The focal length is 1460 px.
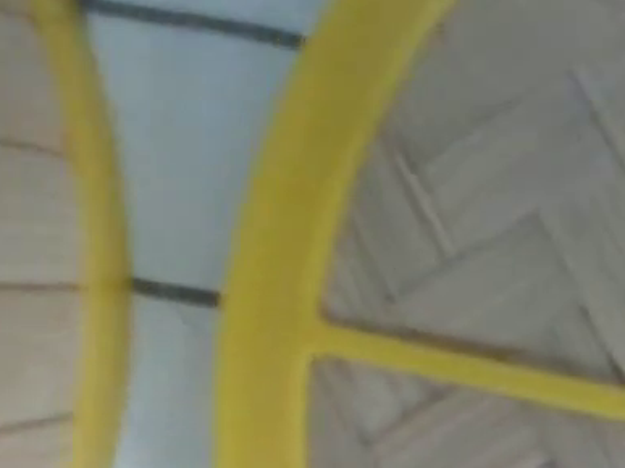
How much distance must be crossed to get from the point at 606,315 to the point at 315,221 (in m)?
0.048

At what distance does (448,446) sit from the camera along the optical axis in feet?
0.769

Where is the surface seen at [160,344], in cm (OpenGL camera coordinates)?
(-2.4, -1.8, -24.4)

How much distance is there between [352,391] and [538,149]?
0.049m

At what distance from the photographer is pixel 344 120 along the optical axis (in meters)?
0.230

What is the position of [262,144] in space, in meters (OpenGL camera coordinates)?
(-0.008, 0.014, -0.233)

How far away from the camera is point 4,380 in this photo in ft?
0.660

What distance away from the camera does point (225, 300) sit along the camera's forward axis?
0.234m

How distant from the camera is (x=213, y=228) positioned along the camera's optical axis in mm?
242

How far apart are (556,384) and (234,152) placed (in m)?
0.064

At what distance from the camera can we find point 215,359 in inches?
9.47

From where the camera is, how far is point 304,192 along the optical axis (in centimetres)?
23.1

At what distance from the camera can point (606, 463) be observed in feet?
0.750

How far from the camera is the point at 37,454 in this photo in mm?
213

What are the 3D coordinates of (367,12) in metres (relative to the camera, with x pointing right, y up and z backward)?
(0.009, 0.034, -0.229)
